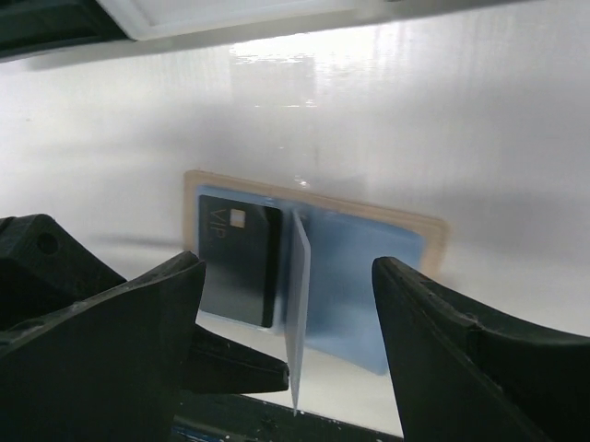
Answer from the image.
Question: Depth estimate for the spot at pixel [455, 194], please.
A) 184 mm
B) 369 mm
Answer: A)

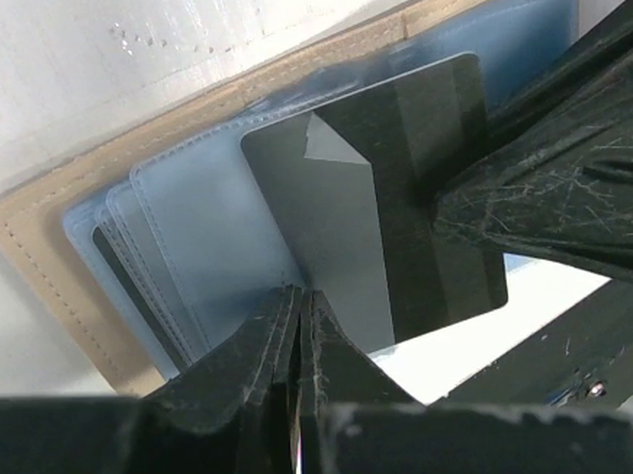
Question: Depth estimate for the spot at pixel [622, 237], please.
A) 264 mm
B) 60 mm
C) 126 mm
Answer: C)

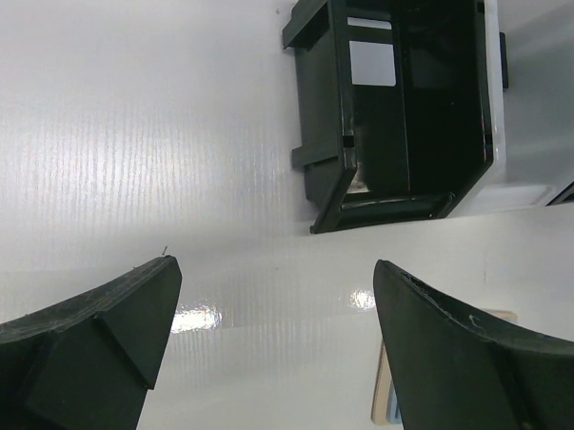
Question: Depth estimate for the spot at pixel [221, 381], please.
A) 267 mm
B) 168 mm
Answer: A)

